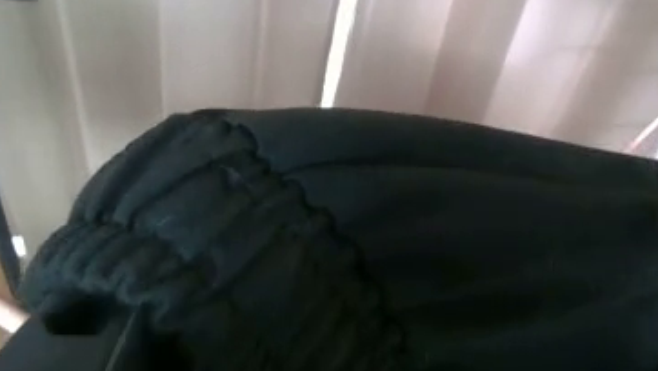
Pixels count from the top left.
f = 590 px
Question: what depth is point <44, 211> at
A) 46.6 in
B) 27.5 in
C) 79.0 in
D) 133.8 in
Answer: A

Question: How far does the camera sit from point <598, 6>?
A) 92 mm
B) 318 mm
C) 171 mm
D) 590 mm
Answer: D

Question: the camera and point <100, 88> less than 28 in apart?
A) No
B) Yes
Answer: A

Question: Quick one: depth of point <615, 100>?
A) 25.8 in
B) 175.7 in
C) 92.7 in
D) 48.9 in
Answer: A

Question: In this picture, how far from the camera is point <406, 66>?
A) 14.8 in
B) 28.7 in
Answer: B

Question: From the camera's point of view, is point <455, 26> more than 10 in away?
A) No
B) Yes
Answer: B

